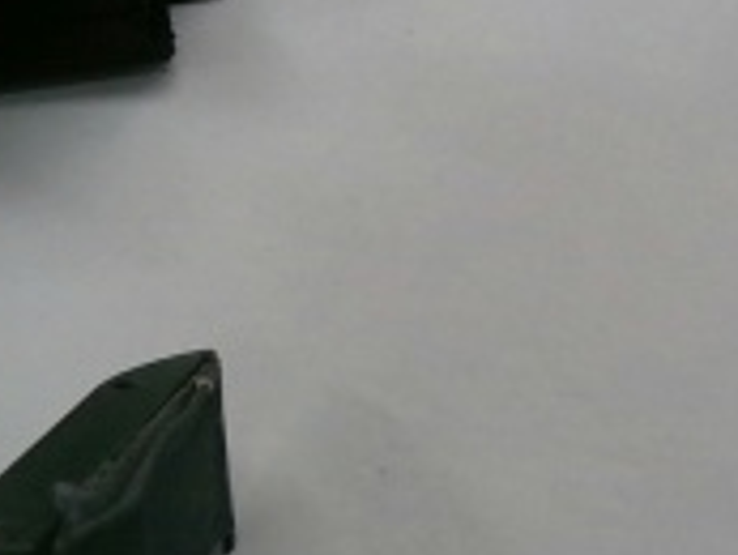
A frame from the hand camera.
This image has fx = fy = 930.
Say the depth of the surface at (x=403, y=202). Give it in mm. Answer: 129 mm
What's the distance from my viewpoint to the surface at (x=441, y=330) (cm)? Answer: 11.7 cm
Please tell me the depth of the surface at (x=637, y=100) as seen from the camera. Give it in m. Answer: 0.136 m
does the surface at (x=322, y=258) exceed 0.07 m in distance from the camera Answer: yes
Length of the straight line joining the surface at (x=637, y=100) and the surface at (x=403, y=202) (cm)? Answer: 3.9 cm
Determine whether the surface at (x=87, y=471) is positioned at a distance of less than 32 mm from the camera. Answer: no
